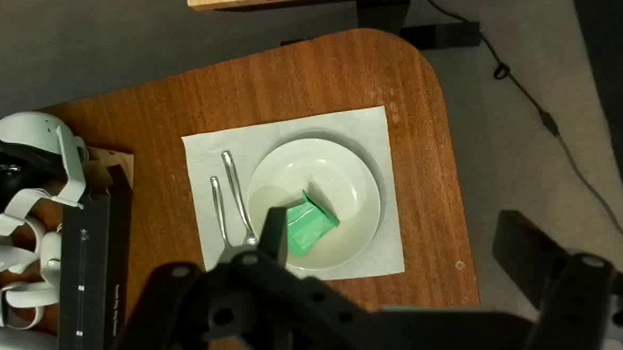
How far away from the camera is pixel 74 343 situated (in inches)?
27.56

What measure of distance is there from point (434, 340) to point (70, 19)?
71.30 inches

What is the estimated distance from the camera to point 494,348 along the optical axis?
0.273 ft

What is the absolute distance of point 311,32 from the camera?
4.462ft

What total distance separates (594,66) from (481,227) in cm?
63.3

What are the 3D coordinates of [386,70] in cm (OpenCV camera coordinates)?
(11.8, -16.5, 61.3)

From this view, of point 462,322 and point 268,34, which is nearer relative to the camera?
point 462,322

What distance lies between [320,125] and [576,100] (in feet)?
3.561

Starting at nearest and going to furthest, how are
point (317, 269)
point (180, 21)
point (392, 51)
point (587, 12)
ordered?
point (392, 51), point (317, 269), point (587, 12), point (180, 21)

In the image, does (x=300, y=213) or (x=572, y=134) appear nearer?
(x=300, y=213)

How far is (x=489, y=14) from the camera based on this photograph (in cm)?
126.7

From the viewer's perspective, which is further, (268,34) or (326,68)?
(268,34)

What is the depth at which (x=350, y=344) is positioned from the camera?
7.5cm

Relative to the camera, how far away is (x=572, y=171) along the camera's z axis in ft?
4.301

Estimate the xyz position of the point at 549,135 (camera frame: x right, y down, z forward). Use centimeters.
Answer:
(80.4, -13.4, 130.3)

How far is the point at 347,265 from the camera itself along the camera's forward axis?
66.4 cm

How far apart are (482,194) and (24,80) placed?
1.809 m

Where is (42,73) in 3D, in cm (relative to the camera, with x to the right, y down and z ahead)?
(-105.9, -40.1, 154.4)

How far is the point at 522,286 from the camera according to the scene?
137 millimetres

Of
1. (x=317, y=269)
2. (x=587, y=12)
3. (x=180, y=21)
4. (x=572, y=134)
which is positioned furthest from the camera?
(x=180, y=21)

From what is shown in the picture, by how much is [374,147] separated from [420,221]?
0.145 m

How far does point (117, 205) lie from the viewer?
0.663 meters

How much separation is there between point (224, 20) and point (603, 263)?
4.817 feet
